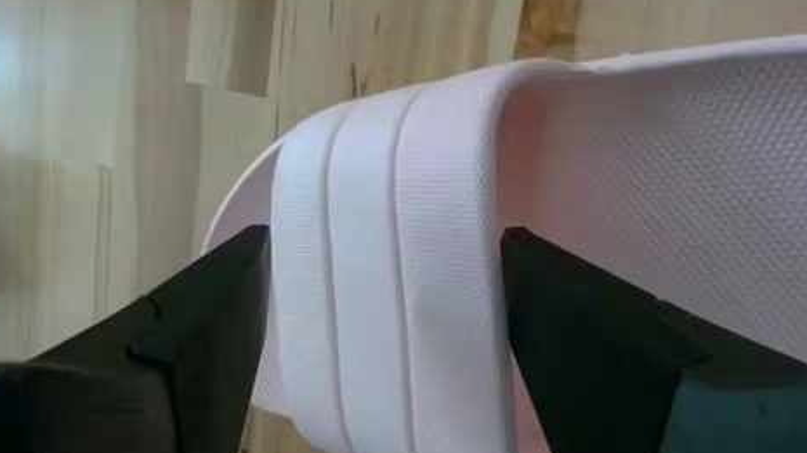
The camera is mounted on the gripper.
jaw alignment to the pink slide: right by 7.1 cm and up by 1.0 cm
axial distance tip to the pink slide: 2.6 cm
